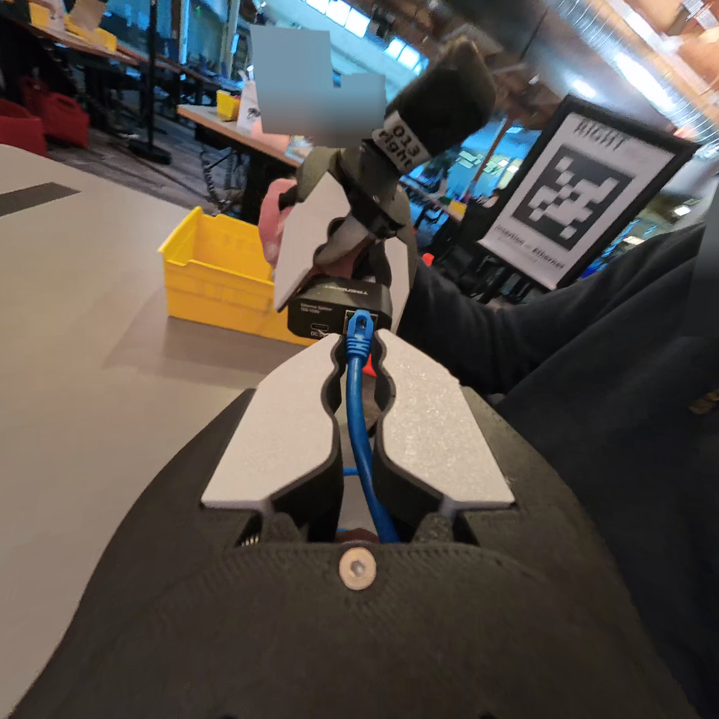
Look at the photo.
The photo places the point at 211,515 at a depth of 6 centimetres.
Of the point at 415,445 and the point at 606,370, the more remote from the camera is the point at 606,370.
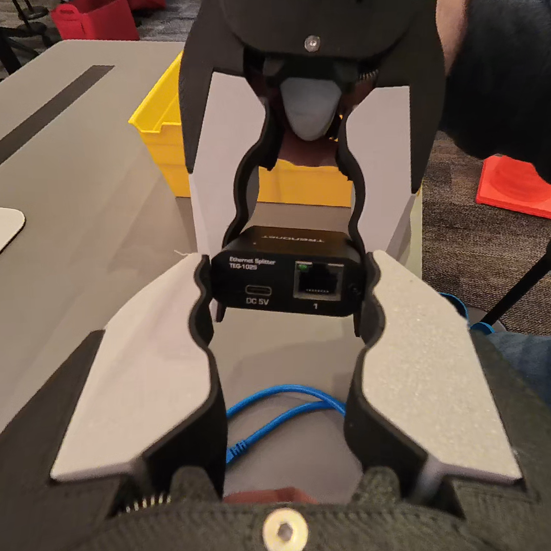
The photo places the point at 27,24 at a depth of 285 centimetres.
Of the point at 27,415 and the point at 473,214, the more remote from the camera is the point at 473,214.
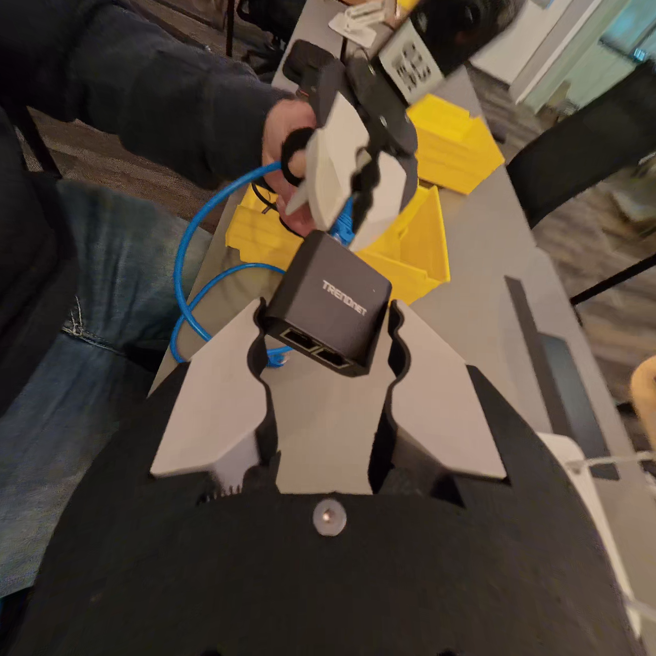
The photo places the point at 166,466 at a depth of 6 centimetres.
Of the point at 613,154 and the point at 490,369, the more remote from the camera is the point at 613,154.
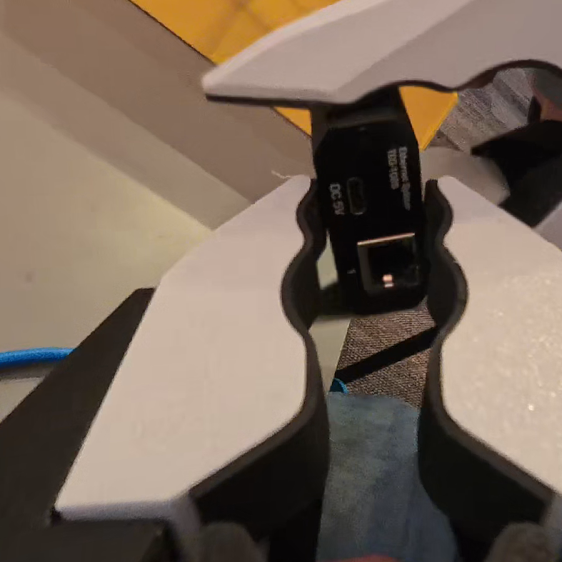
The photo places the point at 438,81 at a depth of 11 centimetres.
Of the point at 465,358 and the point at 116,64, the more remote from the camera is the point at 116,64.
